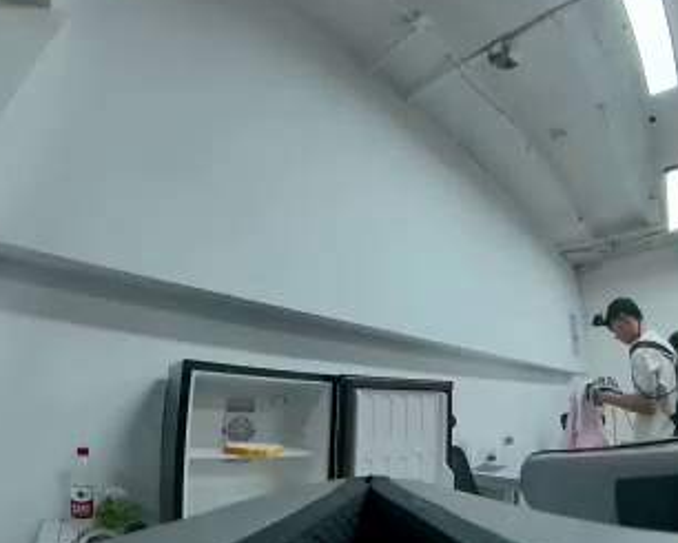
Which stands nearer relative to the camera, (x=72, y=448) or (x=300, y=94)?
(x=72, y=448)

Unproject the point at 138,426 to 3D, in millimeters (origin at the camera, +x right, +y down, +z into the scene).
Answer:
(-601, 440, 842)

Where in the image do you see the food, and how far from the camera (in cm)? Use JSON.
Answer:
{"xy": [255, 453], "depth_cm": 70.0}

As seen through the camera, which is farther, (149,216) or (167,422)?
(149,216)

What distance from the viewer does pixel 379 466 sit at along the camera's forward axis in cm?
80.6

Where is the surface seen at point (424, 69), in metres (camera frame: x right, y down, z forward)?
(0.493, -1.225, 1.864)

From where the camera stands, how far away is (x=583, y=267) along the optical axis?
4.016m

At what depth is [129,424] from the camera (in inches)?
32.63

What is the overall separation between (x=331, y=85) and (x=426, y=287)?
1.134m

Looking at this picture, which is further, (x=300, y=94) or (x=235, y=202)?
(x=300, y=94)

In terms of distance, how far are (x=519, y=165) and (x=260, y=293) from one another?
8.069 feet

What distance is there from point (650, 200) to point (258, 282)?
13.192 feet

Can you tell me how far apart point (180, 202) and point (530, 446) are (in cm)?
294.4

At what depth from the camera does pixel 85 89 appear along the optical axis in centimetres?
87.1

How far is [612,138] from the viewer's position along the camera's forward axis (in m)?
2.277

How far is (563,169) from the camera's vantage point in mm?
2721

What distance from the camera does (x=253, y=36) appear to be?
138.2cm

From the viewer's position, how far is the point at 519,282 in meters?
2.520
